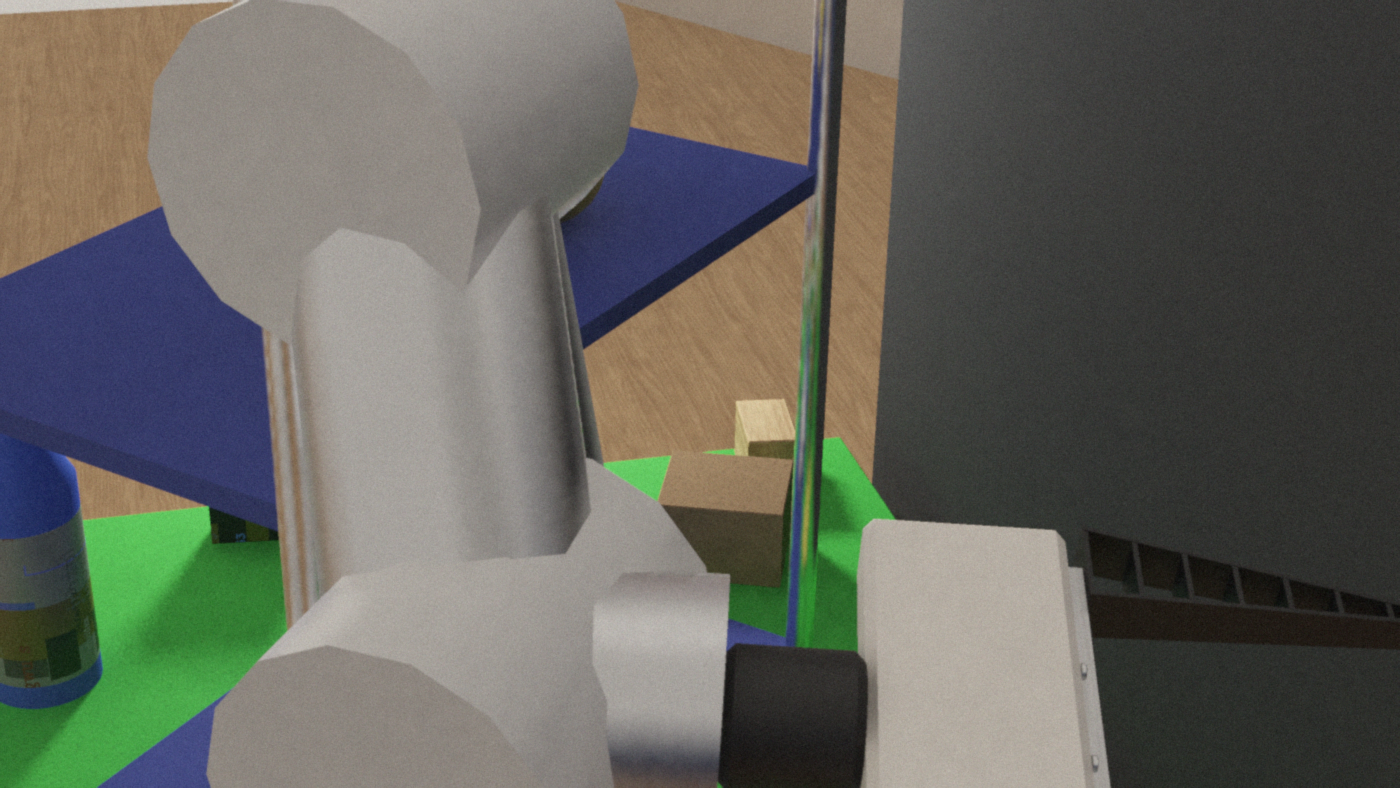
<question>Estimate the camera's range to the box located at (x=732, y=512). (in inches) Format: JSON</question>
<answer>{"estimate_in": 51.8}</answer>
<question>what is distance of the spot at (x=915, y=548) to the camera
(in inches) Format: JSON</question>
<answer>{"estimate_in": 24.6}</answer>
<question>depth from camera for the spot at (x=1, y=682)
(in inches) Format: JSON</question>
<answer>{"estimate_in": 47.3}</answer>
<question>Say how far the box located at (x=732, y=512) is from the spot at (x=585, y=639). (in inches) Format: JSON</question>
<answer>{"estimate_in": 30.0}</answer>
<question>Tell which is farther away: the spot at (x=95, y=532) or the spot at (x=344, y=207). Format: JSON</question>
<answer>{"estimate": "spot at (x=95, y=532)"}</answer>
<question>Looking at this photo, what's the depth of the spot at (x=1064, y=169)? (in inches) Format: JSON</question>
<answer>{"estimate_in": 46.0}</answer>
<question>Please report the distance between the lens and the spot at (x=585, y=639). (in inches) Format: JSON</question>
<answer>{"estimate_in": 21.9}</answer>
